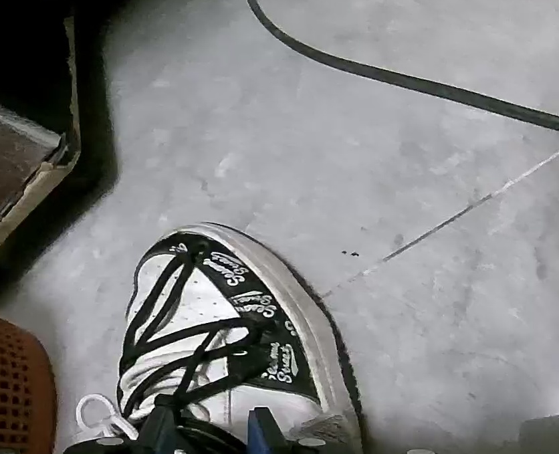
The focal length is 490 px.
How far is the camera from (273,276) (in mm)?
263

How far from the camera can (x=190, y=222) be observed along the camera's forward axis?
361 mm

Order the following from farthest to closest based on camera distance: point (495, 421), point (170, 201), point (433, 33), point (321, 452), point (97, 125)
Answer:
point (97, 125)
point (170, 201)
point (433, 33)
point (495, 421)
point (321, 452)

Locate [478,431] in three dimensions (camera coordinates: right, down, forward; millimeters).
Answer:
(97, 91, 206)

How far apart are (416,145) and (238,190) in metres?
0.129

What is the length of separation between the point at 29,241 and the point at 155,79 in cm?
22.3

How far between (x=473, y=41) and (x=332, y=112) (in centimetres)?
10.7

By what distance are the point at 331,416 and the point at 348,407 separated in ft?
0.057

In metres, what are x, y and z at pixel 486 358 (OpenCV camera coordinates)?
(0.101, 0.059, 0.218)

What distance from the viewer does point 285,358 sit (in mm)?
230

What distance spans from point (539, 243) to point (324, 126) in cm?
15.8

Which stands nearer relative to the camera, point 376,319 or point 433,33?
point 376,319

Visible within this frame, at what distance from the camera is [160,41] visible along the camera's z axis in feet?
1.585

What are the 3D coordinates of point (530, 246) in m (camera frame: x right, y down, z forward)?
(0.126, 0.005, 0.226)

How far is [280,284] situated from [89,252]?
0.768 feet

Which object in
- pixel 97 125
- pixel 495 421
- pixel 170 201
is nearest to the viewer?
pixel 495 421

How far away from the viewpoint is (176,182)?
1.263 ft

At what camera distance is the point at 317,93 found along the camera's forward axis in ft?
1.112

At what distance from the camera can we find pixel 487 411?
0.683 ft

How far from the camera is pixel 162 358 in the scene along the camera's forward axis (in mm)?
235

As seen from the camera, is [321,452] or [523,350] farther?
[523,350]

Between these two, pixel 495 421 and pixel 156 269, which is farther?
pixel 156 269

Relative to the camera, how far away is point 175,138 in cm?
40.7
